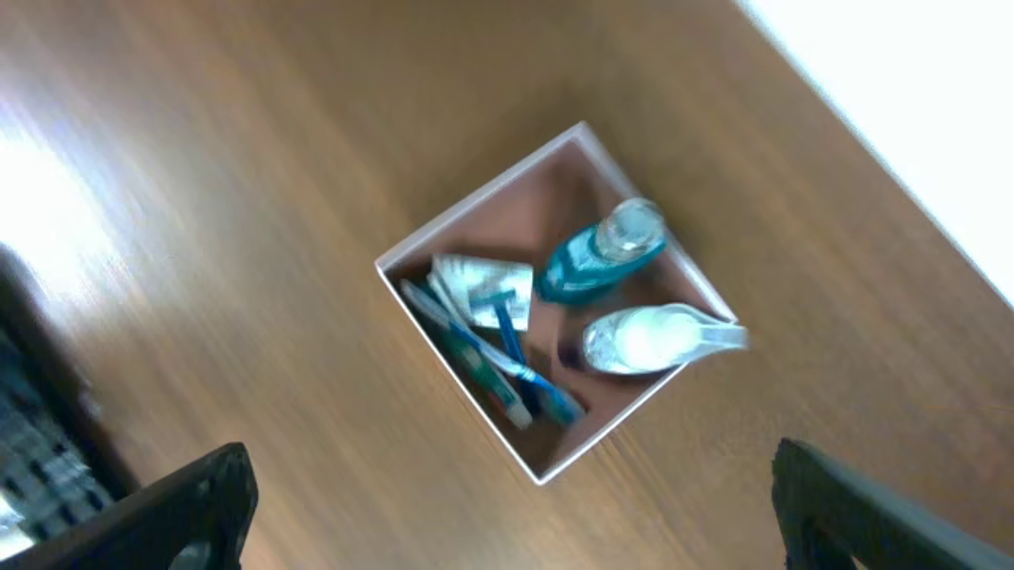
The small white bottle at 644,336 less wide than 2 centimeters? No
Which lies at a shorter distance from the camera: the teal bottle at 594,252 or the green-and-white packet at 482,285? Pretty sure it's the teal bottle.
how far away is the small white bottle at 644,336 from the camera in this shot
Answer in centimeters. Roughly 33.9 centimeters.
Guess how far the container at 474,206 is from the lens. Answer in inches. Approximately 15.2 inches.
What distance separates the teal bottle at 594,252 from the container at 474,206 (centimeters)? I get 10.5 centimeters.
